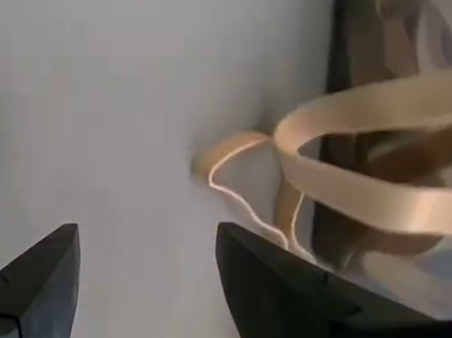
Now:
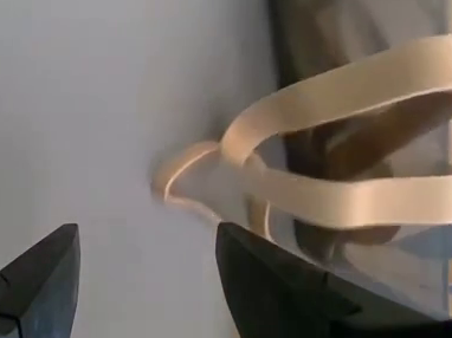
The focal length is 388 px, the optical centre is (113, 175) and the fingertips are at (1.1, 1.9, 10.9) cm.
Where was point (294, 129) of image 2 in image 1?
[350, 131]
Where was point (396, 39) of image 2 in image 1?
out of view
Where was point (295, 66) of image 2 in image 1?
[349, 69]
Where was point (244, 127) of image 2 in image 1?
[297, 122]
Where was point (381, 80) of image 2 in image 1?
out of view
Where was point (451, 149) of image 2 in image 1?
out of view
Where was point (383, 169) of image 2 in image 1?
[437, 182]
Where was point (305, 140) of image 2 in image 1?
[347, 144]
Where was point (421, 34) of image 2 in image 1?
out of view
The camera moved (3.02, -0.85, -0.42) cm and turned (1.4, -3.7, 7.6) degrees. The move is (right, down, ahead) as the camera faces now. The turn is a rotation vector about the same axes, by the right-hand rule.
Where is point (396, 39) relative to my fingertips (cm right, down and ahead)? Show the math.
In image 1: out of view, so can't triangulate
Depth ≈ 12.5 cm
Right of the camera ≈ 9.3 cm
Down from the camera ≈ -4.5 cm
Offset = (right, down, depth) - fingertips = (9.3, -4.5, 12.5) - (1.1, 1.9, 10.9) = (8.2, -6.4, 1.6) cm
Between the fingers? no
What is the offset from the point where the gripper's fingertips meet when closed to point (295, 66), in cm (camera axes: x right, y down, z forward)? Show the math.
In image 1: (349, 69)
Lens distortion: small
With the camera's turn undone = (349, 69) rotated by (-1.4, 3.7, -7.6) degrees = (366, 42)
Disparity in x = 366 - 295 = 71 px
Pixels from centre = 366 - 113 = 253 px
Depth = (focal length · move right - pixels from centre · move ahead) / disparity = (388 · 3.02 - 253 · (-0.42)) / 71 = (1171.76 - (-106.26)) / 71 = 1278.02 / 71 = 18.0 cm
Right of the camera = (x - centre x) · depth / focal length = (295 - 113) · 18.0 / 388 = 8.4 cm
Down from the camera = (y - centre y) · depth / focal length = (66 - 175) · 18.0 / 388 = -5.1 cm
Offset = (right, down, depth) - fingertips = (8.4, -5.1, 18.0) - (1.1, 1.9, 10.9) = (7.3, -7.0, 7.1) cm
Between the fingers? no
